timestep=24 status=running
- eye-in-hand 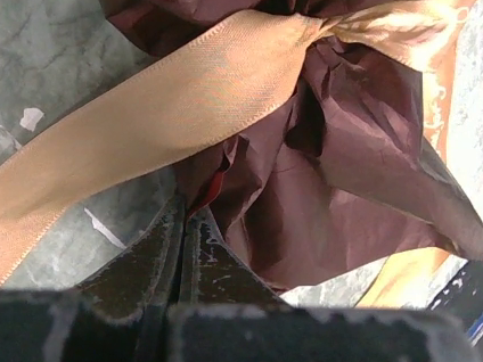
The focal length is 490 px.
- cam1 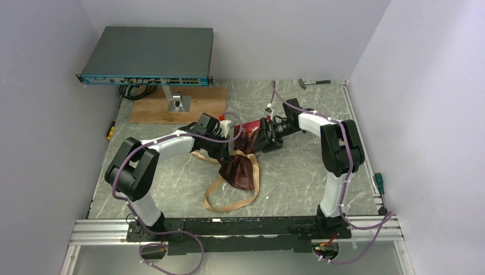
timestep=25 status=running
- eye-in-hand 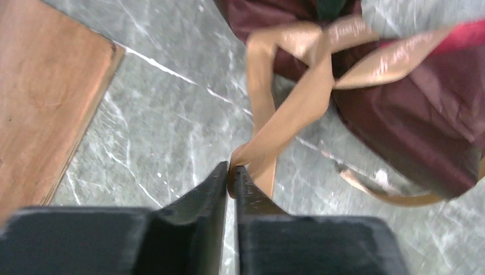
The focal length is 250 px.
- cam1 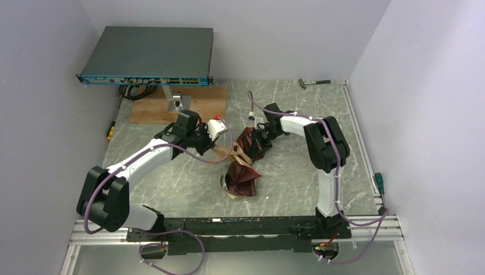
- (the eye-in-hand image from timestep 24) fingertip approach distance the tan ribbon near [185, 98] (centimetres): 1.0
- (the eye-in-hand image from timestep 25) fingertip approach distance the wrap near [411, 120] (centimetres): 3.3
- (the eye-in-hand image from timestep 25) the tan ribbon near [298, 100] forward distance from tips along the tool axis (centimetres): 3.9
